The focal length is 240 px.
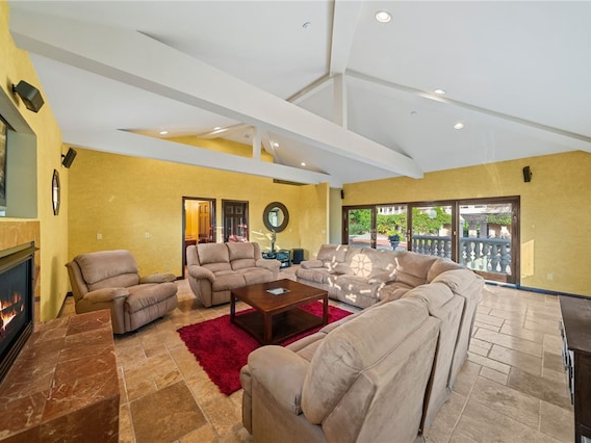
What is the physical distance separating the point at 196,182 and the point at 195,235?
3068 millimetres

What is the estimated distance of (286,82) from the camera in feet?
12.1

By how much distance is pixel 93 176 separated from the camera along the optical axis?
4.97 metres

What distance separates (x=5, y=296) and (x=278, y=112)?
2.76m

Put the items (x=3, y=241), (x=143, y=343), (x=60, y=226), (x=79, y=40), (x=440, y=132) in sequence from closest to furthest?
(x=3, y=241), (x=79, y=40), (x=143, y=343), (x=60, y=226), (x=440, y=132)

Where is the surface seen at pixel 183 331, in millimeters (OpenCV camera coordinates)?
(-1385, 1368, 3104)

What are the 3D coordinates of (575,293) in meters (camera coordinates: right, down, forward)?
(5.01, 1.29, 4.17)

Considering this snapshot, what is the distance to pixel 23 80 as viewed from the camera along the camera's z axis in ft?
6.42

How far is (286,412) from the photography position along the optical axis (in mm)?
1236

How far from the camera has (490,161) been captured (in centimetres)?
514

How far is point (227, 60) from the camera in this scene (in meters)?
2.83

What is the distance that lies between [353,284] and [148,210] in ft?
15.6

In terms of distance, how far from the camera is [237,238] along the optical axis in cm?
722

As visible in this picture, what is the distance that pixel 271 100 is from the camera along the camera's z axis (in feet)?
9.48

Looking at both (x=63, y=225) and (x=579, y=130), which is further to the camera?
(x=63, y=225)

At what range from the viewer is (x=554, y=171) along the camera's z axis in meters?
4.42

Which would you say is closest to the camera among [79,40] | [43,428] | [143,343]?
[43,428]

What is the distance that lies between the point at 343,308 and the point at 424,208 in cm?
402

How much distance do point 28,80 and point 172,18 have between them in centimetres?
136

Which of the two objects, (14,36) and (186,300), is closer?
(14,36)

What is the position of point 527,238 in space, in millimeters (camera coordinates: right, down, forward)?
(4654, 340, 4724)

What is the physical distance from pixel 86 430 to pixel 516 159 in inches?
278

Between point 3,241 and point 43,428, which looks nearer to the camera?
point 43,428
